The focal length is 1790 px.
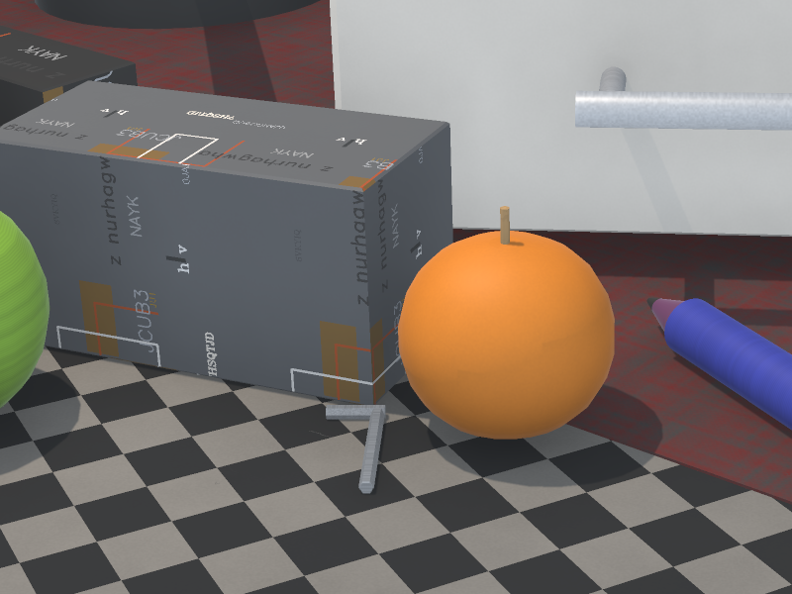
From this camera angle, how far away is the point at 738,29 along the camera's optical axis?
1.814 feet

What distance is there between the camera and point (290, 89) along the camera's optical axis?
0.79 m

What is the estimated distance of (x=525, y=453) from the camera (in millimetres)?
491

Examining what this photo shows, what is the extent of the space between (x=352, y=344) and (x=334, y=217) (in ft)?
0.13

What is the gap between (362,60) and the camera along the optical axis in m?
0.58

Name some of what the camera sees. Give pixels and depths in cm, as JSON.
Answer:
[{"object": "hex key", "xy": [372, 437], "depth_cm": 49.6}]

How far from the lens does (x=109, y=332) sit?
21.58 inches

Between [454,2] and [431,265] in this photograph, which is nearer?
[431,265]

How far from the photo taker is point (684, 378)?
1.728ft

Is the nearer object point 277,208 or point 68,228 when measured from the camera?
point 277,208

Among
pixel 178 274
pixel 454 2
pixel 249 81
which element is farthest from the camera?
pixel 249 81

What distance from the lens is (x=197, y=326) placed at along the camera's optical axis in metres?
0.53

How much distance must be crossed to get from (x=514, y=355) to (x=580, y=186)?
0.430 feet

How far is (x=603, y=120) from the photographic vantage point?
53.5cm

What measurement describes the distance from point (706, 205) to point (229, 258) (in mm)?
162

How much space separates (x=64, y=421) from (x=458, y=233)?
0.576 feet

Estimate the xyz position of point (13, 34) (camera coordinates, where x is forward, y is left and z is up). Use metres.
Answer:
(0.753, 0.161, 0.111)

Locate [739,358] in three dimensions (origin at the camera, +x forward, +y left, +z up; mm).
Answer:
(506, -97, -17)
